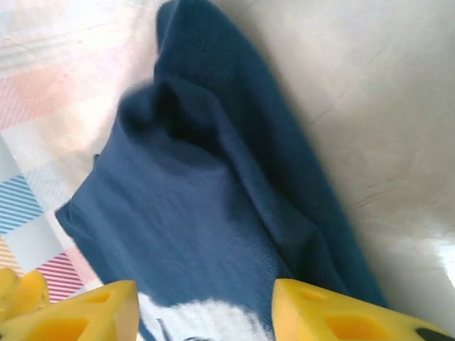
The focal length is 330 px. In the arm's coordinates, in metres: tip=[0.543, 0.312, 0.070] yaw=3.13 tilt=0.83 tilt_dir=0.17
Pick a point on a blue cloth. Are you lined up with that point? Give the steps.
Blue cloth: pixel (205, 201)
Where the gripper would land, going straight down: (256, 253)
Offset right in the picture: about -0.022 m
Offset up in the picture: about 0.010 m
Picture right, in the arm's axes = (cos(yaw), sin(yaw)) = (cos(3.13), sin(3.13)) = (-1.000, 0.012)
Picture up, in the arm's axes = (-sin(yaw), cos(yaw)) = (-0.012, -1.000)
Move = offset right * picture right + offset up * picture up = -0.022 * (-1.000, 0.012) + 0.010 * (-0.012, -1.000) = (0.022, -0.010) m
Goal = tip + move = (0.543, 0.312) + (0.022, -0.010) = (0.565, 0.302) m
Length of the move = sqrt(0.022^2 + (-0.010)^2) = 0.024 m
Lined up (within 0.02 m)? 0.024 >= 0.02, so no
